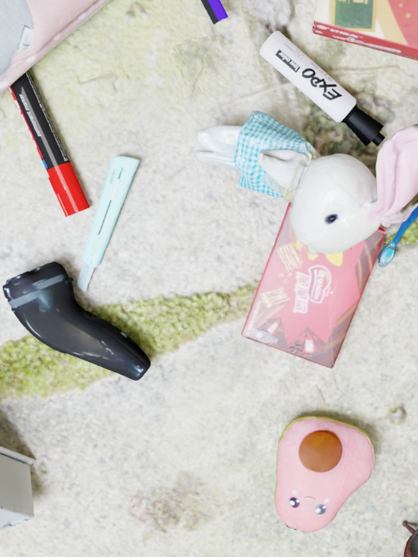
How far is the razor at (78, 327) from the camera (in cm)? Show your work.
Opposite edges: (31, 269), (137, 380)
Actual span parallel to the image plane ≈ 13.4 cm
Apparent span = √((137 - 31)² + (380 - 269)²) = 153 px
Focal length ≈ 710 px
Distance from the camera = focal length · actual span / apparent span = 710 · 13.4 / 153 = 62.2 cm
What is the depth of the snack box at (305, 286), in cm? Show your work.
Opposite edges: (380, 229), (329, 368)
Actual span parallel to the image plane ≈ 13.1 cm
Apparent span = √((380 - 329)² + (368 - 229)²) = 148 px
Distance from the camera = focal length · actual span / apparent span = 710 · 13.1 / 148 = 62.8 cm
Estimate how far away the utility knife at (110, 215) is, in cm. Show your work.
Opposite edges: (128, 156), (78, 287)
Actual span parallel to the image plane ≈ 12.3 cm
Apparent span = √((128 - 78)² + (287 - 156)²) = 140 px
Distance from the camera = focal length · actual span / apparent span = 710 · 12.3 / 140 = 62.4 cm
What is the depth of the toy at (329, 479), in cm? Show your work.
Opposite edges: (317, 416), (317, 531)
Actual span parallel to the image plane ≈ 10.6 cm
Apparent span = 531 - 416 = 115 px
Distance from the camera = focal length · actual span / apparent span = 710 · 10.6 / 115 = 65.4 cm
